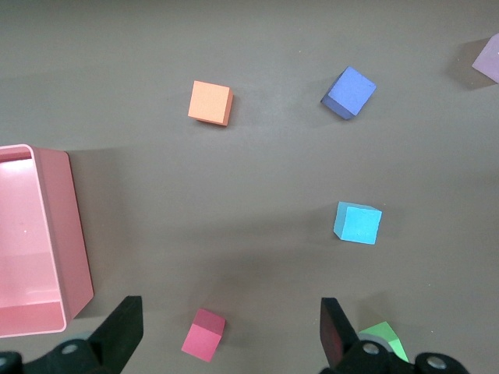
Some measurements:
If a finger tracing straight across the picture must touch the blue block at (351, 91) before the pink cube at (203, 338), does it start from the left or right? Right
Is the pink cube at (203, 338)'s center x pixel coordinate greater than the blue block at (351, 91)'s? No
